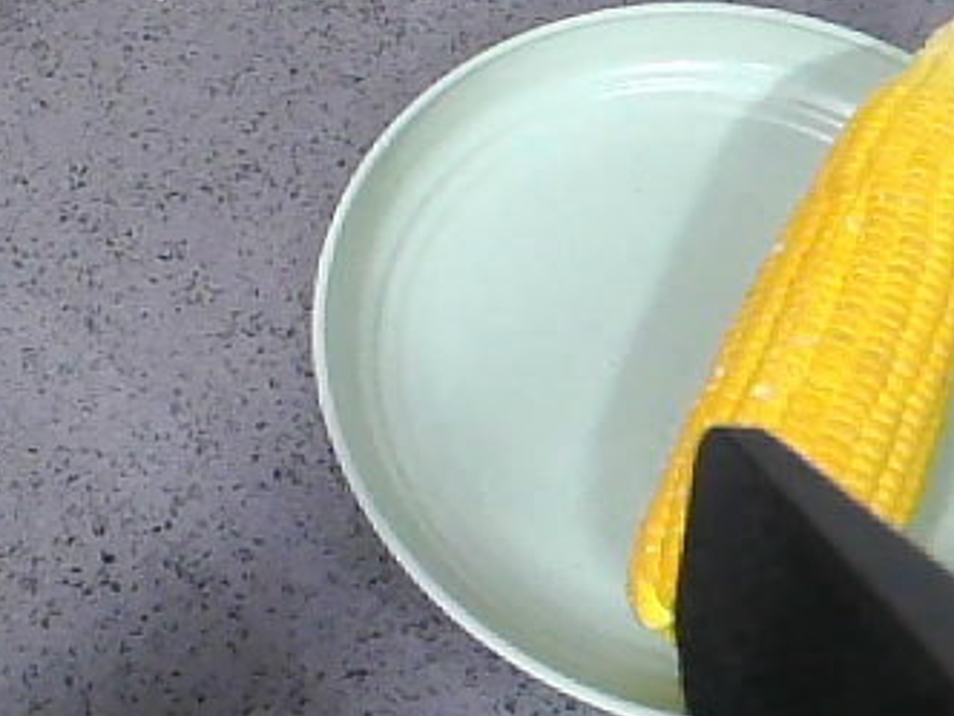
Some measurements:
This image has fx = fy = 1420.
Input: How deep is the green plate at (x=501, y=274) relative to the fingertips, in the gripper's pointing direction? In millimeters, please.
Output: To be level with the green plate at (x=501, y=274), the gripper must still advance 238 millimeters.
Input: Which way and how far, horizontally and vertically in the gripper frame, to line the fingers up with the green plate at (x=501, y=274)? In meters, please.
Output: To center the green plate at (x=501, y=274) on the tool axis, the gripper moves 0.049 meters right and 0.089 meters down.
